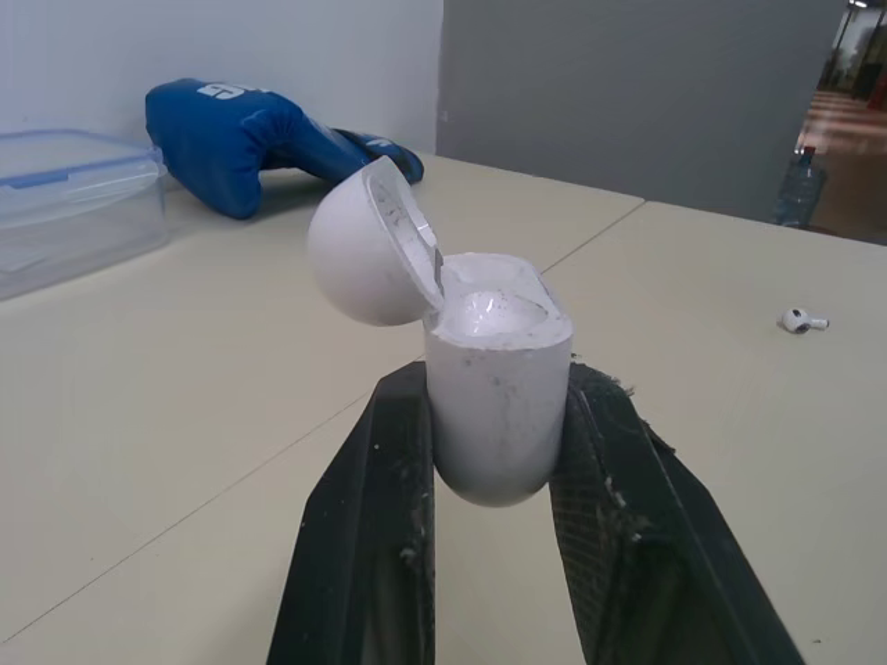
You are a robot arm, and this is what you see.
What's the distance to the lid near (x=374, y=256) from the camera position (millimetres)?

The camera is 72 mm from the lid near (x=374, y=256).

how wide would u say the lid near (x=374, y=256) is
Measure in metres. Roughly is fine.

I'd say 0.02 m.

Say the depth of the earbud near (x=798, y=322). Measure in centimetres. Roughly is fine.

Close to 38 cm.

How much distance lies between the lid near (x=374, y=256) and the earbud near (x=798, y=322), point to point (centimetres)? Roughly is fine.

Roughly 40 cm in a straight line.

